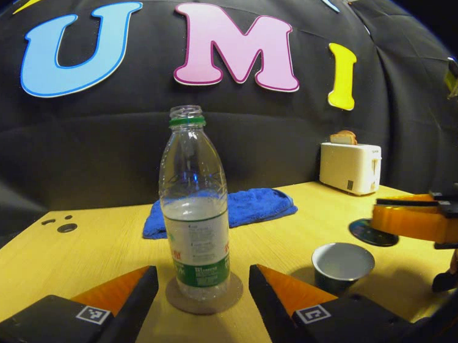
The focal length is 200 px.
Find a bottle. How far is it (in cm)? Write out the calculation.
Location: (193, 187)
Edge pixels: (161, 207), (227, 199)
Apparent size = sqrt((227 - 161)^2 + (207 - 199)^2) = 66 px
True size: about 5.1 cm
Distance from the camera = focal length * true size / apparent size = 200 * 5.1 / 66 = 15.5 cm
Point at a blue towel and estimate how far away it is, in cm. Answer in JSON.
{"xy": [259, 204], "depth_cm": 41.8}
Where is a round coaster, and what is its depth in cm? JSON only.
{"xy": [199, 307], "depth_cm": 15.5}
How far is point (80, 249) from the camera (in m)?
0.285
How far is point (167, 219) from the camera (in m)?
0.152
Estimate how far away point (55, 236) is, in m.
0.324
